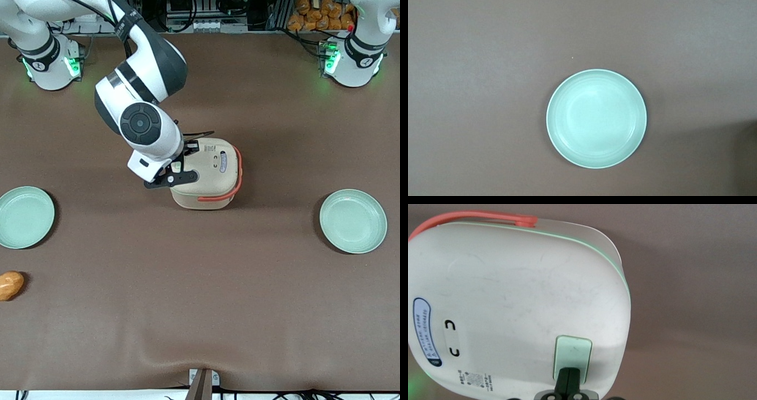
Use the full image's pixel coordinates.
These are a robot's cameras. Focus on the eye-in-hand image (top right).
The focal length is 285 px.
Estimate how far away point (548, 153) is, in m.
0.562
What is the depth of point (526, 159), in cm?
56.4
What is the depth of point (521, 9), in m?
0.515
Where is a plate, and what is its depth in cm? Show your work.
Position in the image: (595, 118)
Edge pixels: (546, 118), (646, 118)
Apparent size = 646 − 546 = 100 px
True size ≈ 18.7 cm
Depth = focal length × true size ÷ apparent size = 285 × 18.7 ÷ 100 = 53.3 cm
